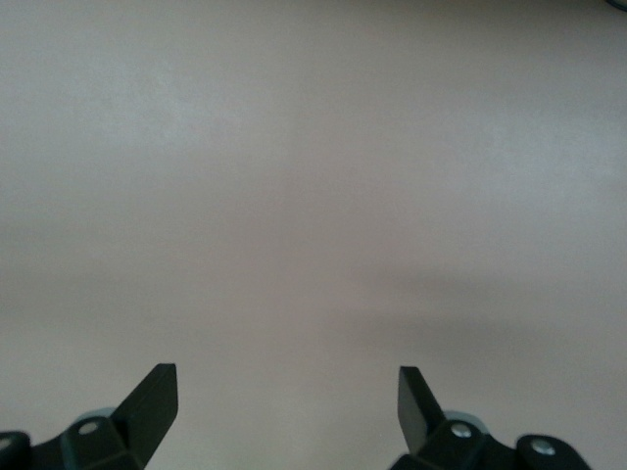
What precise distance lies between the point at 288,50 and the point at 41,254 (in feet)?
1.574

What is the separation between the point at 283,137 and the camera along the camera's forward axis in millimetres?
550

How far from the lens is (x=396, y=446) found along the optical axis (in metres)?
0.635

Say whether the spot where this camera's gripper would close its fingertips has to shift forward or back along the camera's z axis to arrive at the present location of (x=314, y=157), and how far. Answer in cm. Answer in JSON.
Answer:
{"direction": "forward", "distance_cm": 39.2}

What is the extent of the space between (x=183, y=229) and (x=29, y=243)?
23.7cm

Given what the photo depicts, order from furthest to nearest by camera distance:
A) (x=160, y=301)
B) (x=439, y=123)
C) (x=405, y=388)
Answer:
(x=160, y=301), (x=439, y=123), (x=405, y=388)

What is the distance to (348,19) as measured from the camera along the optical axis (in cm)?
52.5

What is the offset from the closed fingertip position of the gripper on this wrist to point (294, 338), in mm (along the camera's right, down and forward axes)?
(-23, 102, 437)

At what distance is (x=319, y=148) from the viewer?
0.554m

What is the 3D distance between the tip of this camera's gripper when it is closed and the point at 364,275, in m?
0.431

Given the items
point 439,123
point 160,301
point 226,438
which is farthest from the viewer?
point 226,438

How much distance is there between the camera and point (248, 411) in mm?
621

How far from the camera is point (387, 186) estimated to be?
1.851ft

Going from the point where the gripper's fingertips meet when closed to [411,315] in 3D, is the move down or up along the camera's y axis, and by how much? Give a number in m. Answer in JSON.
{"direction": "down", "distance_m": 0.065}

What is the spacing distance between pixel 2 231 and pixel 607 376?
3.230ft

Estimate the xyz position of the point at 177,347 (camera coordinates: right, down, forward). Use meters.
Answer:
(-0.220, 0.176, 0.601)

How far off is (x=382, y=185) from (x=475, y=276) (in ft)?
0.673

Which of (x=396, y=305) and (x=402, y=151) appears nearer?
(x=402, y=151)

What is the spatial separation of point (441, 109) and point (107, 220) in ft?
1.711

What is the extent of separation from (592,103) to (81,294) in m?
0.819

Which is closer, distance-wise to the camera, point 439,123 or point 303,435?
point 439,123

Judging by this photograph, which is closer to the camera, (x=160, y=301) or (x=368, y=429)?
(x=160, y=301)

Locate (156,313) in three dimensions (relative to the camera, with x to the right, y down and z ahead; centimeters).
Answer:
(-25.0, 12.1, 59.2)

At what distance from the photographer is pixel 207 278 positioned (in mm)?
583

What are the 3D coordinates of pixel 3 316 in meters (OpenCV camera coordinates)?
(-0.490, 0.126, 0.589)

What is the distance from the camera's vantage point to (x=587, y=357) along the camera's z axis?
61.2 cm

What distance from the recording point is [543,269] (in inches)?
23.14
